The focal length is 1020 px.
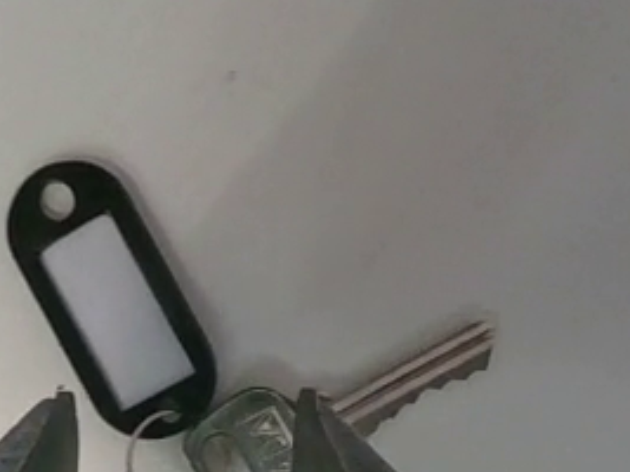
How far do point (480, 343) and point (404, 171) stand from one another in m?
0.030

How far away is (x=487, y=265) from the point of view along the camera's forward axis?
16.9 centimetres

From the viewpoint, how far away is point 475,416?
169 mm

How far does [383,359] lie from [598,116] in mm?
51

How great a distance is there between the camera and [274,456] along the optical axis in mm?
170

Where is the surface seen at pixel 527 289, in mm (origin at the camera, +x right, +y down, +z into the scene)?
(34, 9, 169)

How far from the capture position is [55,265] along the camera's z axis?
6.65 inches

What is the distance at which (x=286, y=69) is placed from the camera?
6.63 inches

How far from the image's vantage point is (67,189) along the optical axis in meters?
0.169

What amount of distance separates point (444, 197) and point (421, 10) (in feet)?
0.098

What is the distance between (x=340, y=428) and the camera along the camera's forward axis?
13.2 cm

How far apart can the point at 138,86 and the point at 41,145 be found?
1.9cm

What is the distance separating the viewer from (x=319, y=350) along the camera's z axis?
0.556 ft

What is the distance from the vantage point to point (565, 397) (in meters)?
0.169

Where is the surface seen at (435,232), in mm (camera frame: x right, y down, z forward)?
(19, 0, 169)

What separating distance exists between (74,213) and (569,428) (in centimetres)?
8.9

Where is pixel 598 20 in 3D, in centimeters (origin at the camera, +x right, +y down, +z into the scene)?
(4.3, -3.3, 16.8)
